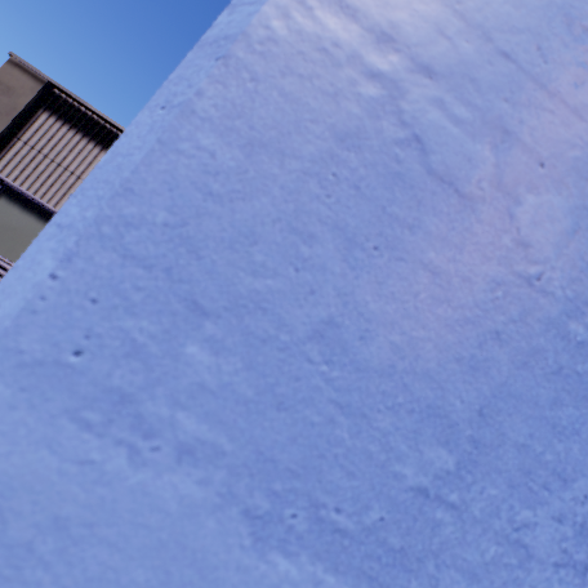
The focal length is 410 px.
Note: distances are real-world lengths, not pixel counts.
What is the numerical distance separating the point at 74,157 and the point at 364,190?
11975mm

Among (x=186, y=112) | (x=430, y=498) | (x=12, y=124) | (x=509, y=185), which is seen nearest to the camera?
(x=430, y=498)

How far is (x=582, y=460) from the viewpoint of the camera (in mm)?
386

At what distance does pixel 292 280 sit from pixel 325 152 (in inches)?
5.1

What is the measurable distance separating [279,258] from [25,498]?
273 mm

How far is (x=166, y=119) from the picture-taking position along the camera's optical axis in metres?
0.40

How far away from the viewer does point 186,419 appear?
35 centimetres

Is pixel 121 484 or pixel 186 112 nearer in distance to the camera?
pixel 121 484

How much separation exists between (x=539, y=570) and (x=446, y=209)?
37cm

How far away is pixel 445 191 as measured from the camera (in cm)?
42

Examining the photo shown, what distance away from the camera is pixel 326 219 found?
396 mm

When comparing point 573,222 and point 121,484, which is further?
point 573,222

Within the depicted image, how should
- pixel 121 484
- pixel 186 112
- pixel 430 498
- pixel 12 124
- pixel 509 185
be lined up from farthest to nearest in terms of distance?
pixel 12 124 > pixel 509 185 > pixel 186 112 > pixel 430 498 > pixel 121 484

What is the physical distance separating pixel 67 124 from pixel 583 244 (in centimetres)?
1249

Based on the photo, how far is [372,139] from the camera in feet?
1.37

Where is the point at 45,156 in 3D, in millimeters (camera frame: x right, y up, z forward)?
(-5709, 3134, 10678)

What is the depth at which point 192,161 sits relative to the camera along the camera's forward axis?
0.39m

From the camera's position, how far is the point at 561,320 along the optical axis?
0.41 metres

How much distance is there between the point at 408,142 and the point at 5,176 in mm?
12277

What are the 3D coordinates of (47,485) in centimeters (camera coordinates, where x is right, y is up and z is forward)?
(-19, -15, 33)

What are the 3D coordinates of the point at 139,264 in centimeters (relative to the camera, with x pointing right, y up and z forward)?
(-13, 2, 37)

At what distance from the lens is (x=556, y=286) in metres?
0.42

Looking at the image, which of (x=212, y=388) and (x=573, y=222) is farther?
(x=573, y=222)
